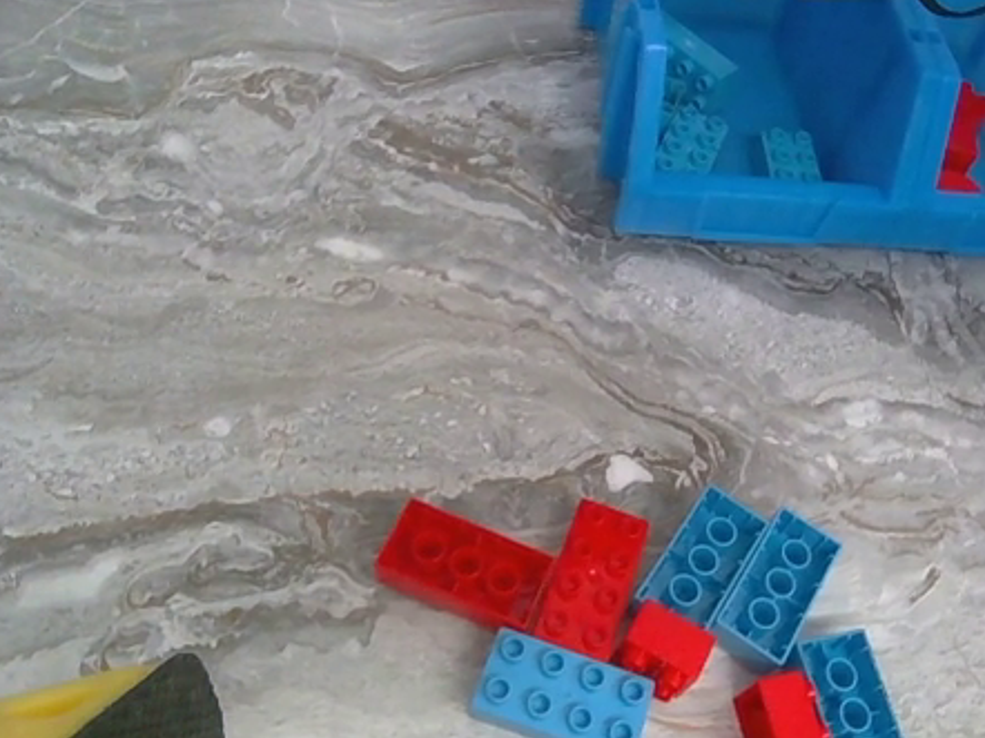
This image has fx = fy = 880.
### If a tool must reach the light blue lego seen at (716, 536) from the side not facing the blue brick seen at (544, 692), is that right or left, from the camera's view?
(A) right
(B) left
(A)

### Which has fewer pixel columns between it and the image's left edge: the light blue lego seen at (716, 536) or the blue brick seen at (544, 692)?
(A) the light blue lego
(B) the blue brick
(B)

